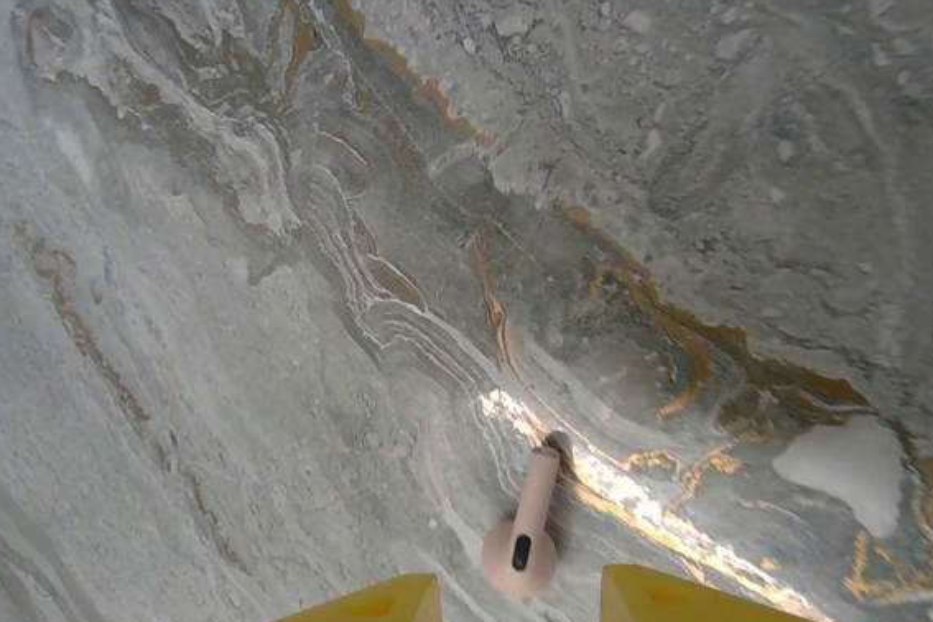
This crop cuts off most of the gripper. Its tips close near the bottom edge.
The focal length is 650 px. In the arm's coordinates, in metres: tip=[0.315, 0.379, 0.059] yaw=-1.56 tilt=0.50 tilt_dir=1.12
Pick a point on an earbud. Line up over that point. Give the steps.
Earbud: pixel (519, 555)
Spot straight below the gripper: (607, 487)
Gap right in the image ≈ -0.013 m
Gap up in the image ≈ -0.011 m
Image right, in the arm's axes = (cos(yaw), sin(yaw)) = (cos(-1.56), sin(-1.56)) = (0.011, -1.000)
Image up, in the arm's axes = (-sin(yaw), cos(yaw)) = (1.000, 0.011)
Move = gap right × image right + gap up × image up = -0.013 × (0.011, -1.000) + (-0.011) × (1.000, 0.011) = (-0.011, 0.013) m
Goal = tip + move = (0.315, 0.379) + (-0.011, 0.013) = (0.304, 0.392) m
Distance to move = √((-0.011)² + 0.013²) = 0.017 m
Lined up before the move (within 0.02 m)? 0.017 < 0.02, so yes
